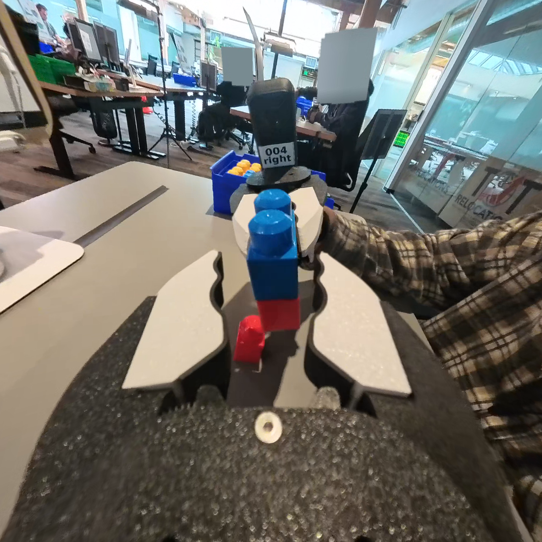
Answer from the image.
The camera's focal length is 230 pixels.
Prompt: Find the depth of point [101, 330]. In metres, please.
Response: around 0.270 m

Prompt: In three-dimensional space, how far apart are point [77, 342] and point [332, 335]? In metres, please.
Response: around 0.302 m

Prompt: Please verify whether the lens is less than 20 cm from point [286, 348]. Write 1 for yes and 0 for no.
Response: 0

